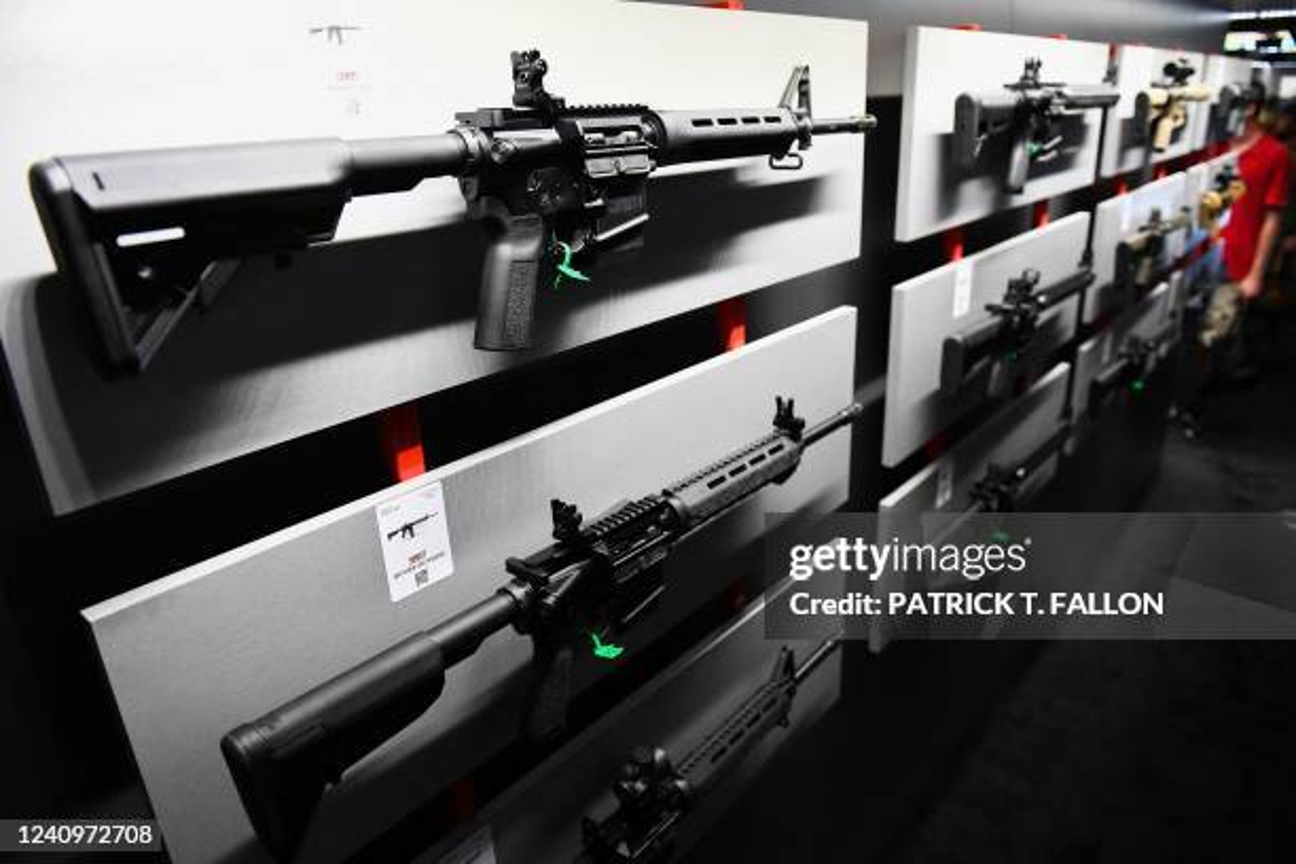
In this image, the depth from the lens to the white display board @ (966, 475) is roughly 2.29 m.
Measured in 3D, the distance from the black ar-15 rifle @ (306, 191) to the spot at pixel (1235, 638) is 2.94 m.
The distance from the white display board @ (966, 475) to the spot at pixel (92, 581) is 1.81 m.
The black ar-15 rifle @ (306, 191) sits 0.90 m from the camera.
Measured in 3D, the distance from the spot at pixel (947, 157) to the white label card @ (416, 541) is 1.23 m.
